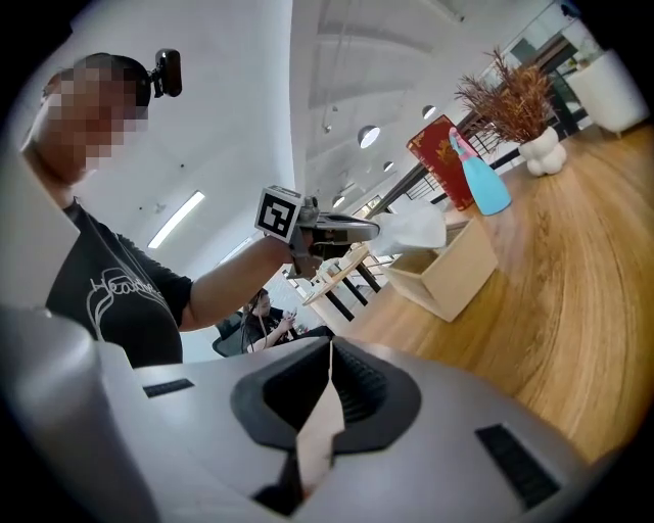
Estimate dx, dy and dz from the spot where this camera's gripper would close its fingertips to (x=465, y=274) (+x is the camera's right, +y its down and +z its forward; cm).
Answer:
(17.8, -3.7, 4.7)

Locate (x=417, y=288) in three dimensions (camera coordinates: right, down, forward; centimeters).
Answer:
(12.3, 3.8, 19.2)

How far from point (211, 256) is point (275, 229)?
3.812m

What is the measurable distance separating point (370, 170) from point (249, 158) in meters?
4.576

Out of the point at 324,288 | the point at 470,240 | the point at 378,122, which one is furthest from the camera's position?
the point at 378,122

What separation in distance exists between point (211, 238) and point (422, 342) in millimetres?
4087

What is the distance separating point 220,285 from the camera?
25.7 cm

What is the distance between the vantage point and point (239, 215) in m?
3.210

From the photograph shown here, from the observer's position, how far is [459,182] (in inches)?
14.12

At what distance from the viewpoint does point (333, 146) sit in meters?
3.670

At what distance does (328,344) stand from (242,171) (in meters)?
3.739

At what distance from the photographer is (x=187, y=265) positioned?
9.538 feet

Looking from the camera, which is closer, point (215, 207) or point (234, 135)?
point (234, 135)

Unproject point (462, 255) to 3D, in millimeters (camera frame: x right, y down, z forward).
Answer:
(163, -7, 152)

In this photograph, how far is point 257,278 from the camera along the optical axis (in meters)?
0.269

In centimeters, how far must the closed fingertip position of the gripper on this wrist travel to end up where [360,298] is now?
192.7

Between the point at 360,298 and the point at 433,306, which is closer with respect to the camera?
the point at 433,306

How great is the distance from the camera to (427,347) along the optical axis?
0.165m

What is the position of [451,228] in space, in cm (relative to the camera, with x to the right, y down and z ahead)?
(20.1, -5.4, 20.9)

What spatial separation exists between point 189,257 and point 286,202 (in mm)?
4227

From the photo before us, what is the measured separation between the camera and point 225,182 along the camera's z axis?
2.629 meters

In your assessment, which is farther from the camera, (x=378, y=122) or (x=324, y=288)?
(x=378, y=122)

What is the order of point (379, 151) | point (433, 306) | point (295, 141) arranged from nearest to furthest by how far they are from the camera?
point (433, 306) < point (295, 141) < point (379, 151)

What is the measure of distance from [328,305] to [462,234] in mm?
3032

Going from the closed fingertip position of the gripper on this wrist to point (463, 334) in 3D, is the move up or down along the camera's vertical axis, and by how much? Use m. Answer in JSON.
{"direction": "down", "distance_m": 0.034}

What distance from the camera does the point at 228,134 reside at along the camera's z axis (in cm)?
197.0

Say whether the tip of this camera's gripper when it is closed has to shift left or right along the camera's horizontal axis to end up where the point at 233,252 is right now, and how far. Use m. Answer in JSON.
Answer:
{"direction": "left", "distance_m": 2.081}
